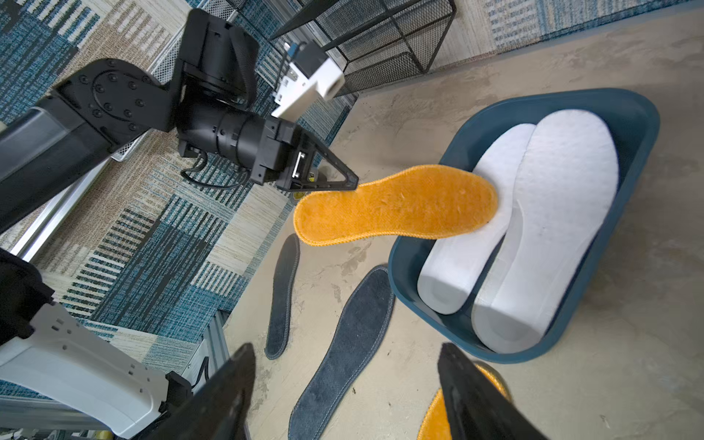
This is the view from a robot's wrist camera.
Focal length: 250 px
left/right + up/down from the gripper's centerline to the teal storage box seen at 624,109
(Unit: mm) Right: 235 mm / up: 72 mm
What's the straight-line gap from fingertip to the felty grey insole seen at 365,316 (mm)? Roughly 271 mm
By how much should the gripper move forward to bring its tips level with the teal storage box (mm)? Roughly 167 mm
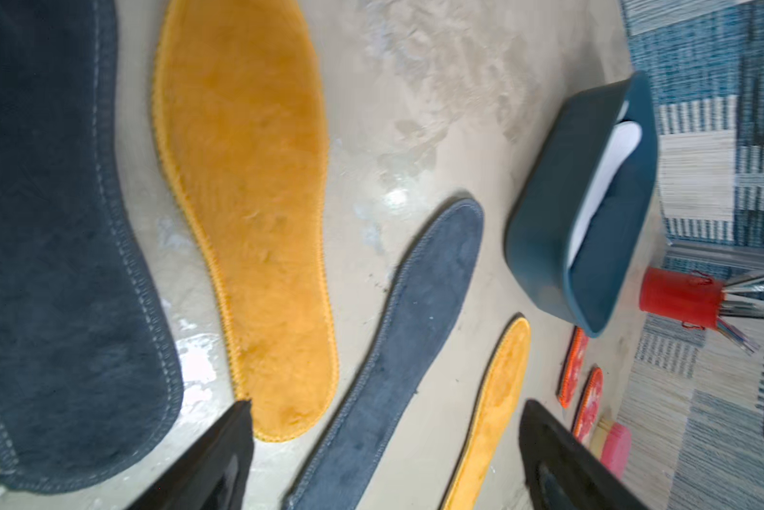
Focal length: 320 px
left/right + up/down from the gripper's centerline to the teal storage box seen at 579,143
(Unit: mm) Right: 182 mm / up: 18 mm
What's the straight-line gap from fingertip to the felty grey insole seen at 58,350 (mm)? Roughly 128 mm
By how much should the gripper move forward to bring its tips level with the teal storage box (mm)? Roughly 248 mm
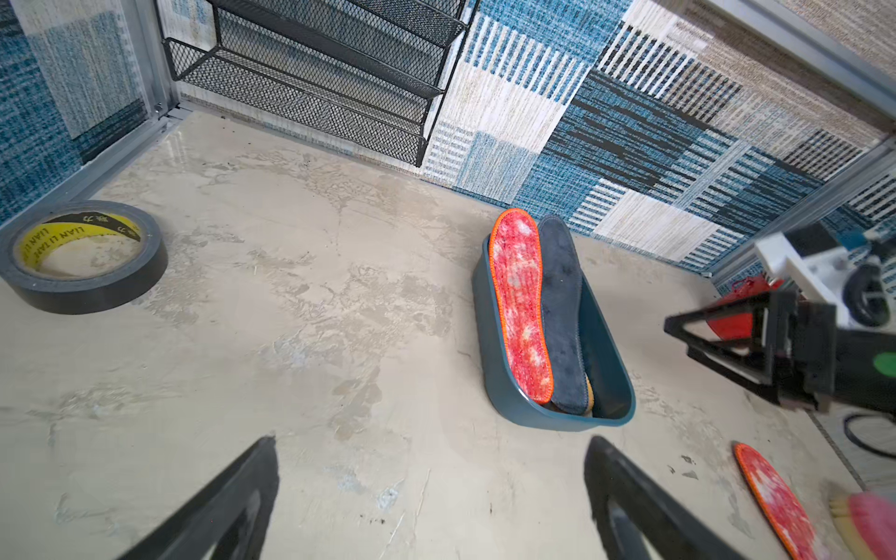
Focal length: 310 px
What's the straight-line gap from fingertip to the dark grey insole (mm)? Roughly 385 mm
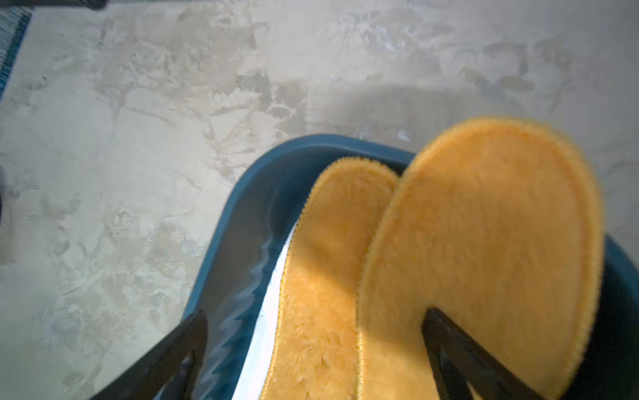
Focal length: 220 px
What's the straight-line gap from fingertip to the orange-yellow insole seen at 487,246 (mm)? Roughly 73 mm
